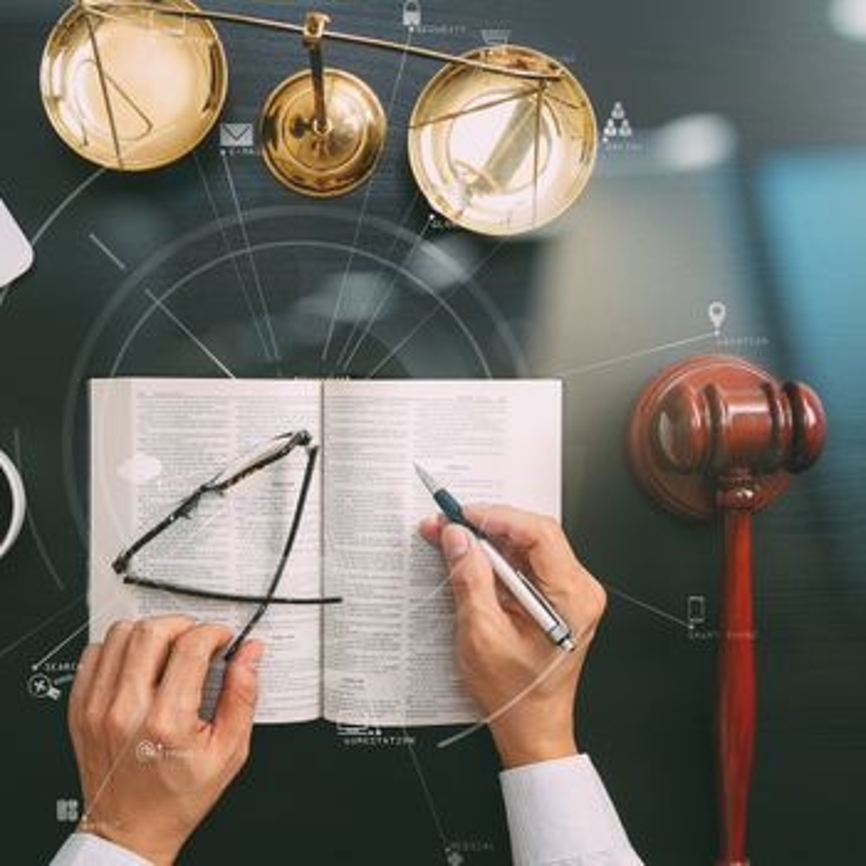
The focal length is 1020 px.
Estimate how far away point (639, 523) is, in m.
0.604
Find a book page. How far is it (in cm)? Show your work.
Location: (387, 543)
Edges: (357, 723), (461, 382)
Apparent size = sqrt((461 - 357)^2 + (723 - 382)^2) = 357 px
Actual size: about 20.7 cm
Depth = focal length * actual size / apparent size = 1020 * 20.7 / 357 = 59.1 cm
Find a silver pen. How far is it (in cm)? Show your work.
Location: (503, 567)
Edges: (414, 463), (572, 649)
Apparent size = sqrt((572 - 414)^2 + (649 - 463)^2) = 244 px
Actual size: about 13.4 cm
Depth = focal length * actual size / apparent size = 1020 * 13.4 / 244 = 56.0 cm
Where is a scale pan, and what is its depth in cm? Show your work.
Location: (503, 142)
Edges: (416, 176), (592, 107)
Apparent size = sqrt((592 - 416)^2 + (176 - 107)^2) = 189 px
Actual size: about 10.7 cm
Depth = focal length * actual size / apparent size = 1020 * 10.7 / 189 = 57.7 cm
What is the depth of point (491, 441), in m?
0.596
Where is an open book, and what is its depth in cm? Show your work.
Location: (337, 523)
Edges: (95, 508), (555, 513)
Apparent size = sqrt((555 - 95)^2 + (513 - 508)^2) = 460 px
Actual size: about 26.7 cm
Depth = focal length * actual size / apparent size = 1020 * 26.7 / 460 = 59.2 cm
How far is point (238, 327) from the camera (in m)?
0.600
